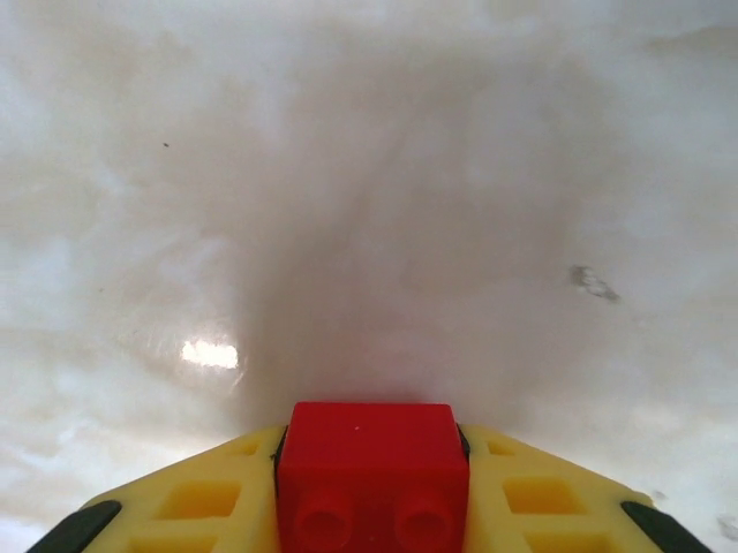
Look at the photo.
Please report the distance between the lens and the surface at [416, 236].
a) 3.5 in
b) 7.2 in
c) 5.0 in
a) 3.5 in
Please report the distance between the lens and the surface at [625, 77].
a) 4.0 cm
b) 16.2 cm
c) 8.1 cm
c) 8.1 cm
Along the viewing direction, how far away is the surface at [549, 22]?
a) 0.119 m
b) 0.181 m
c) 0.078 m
c) 0.078 m
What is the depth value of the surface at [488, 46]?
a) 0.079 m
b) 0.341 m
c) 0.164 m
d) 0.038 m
a) 0.079 m
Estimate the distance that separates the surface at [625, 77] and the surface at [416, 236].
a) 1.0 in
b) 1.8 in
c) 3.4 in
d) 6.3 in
b) 1.8 in
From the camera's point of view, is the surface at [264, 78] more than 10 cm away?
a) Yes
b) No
b) No
